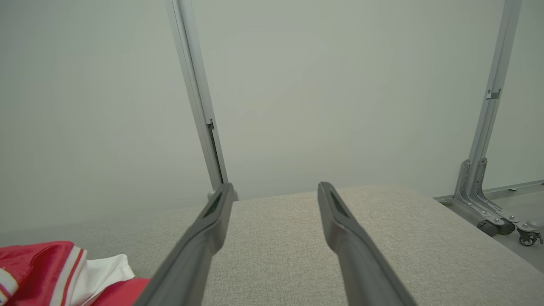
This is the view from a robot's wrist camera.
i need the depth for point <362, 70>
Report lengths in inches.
25 inches.
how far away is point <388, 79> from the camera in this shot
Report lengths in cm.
66 centimeters.
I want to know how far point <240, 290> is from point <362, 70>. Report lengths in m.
0.68 meters.
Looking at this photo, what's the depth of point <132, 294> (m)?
0.22 meters.
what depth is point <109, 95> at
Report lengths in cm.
63 centimeters.
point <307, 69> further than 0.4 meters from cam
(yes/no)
Yes.
